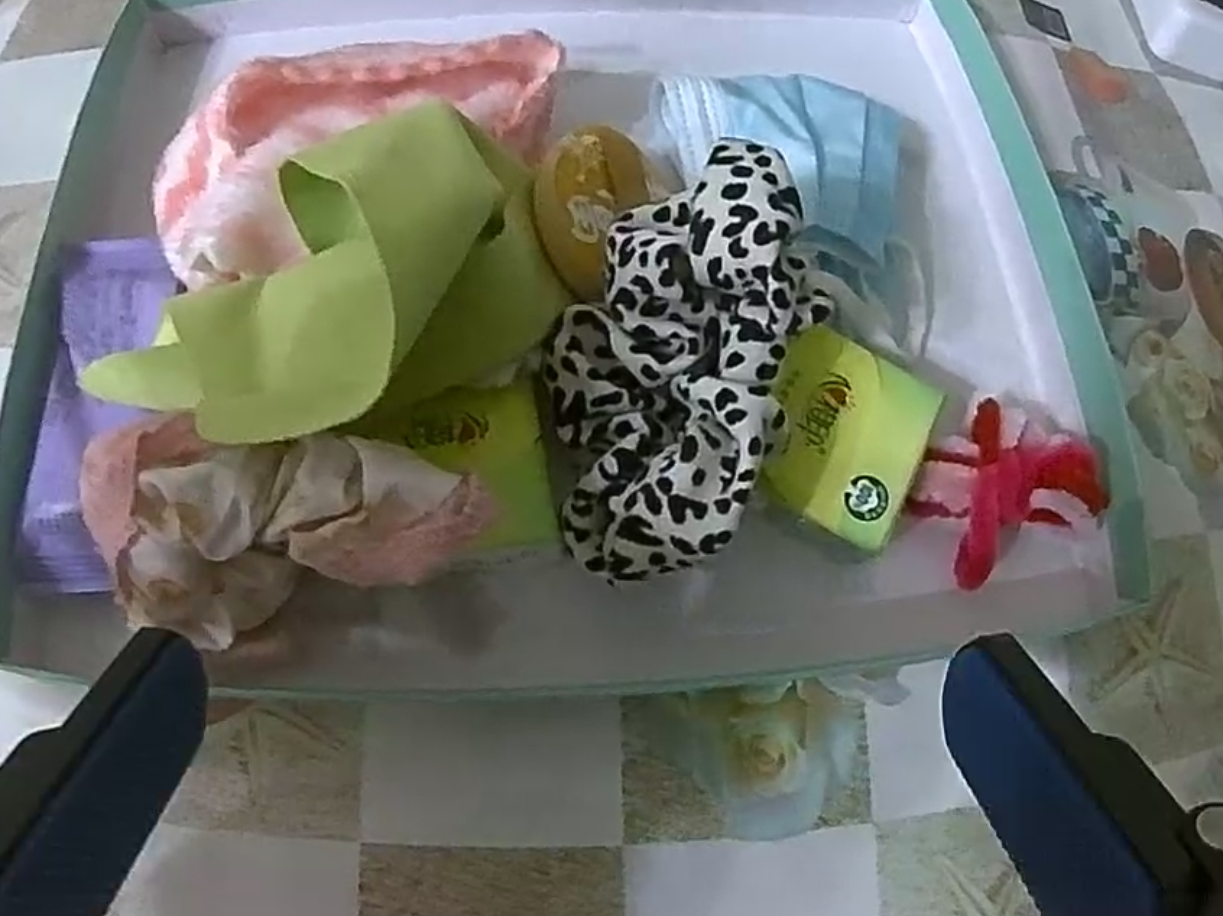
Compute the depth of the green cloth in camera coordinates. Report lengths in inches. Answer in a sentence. The camera depth at the green cloth is 6.1 inches.
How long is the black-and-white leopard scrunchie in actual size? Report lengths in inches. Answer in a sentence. Physically, the black-and-white leopard scrunchie is about 3.8 inches in length.
